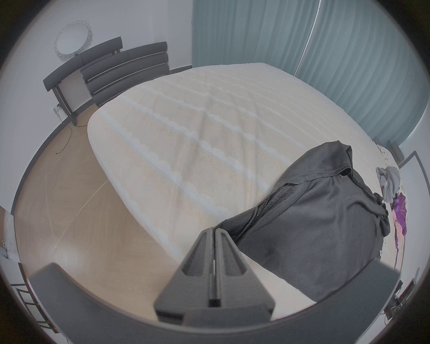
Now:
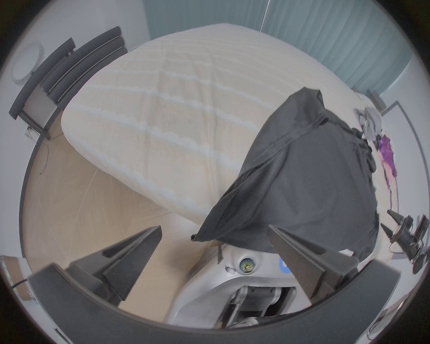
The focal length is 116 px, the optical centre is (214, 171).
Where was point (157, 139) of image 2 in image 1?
[190, 200]
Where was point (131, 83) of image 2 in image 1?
[169, 115]
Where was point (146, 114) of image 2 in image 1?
[182, 164]
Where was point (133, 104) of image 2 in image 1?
[169, 144]
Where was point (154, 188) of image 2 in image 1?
[177, 253]
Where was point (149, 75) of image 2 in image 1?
[190, 112]
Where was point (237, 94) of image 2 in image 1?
[279, 159]
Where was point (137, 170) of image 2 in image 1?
[162, 228]
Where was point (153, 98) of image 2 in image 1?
[192, 144]
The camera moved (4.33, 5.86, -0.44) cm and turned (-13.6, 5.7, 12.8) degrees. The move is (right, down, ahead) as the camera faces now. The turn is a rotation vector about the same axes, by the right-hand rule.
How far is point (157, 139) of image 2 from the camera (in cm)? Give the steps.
Same point in image 1: (190, 200)
Lens distortion: too large to triangulate
Estimated depth ≈ 15.8 cm
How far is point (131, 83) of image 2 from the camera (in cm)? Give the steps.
Same point in image 1: (169, 115)
Lens distortion: too large to triangulate
Estimated depth ≈ 19.0 cm
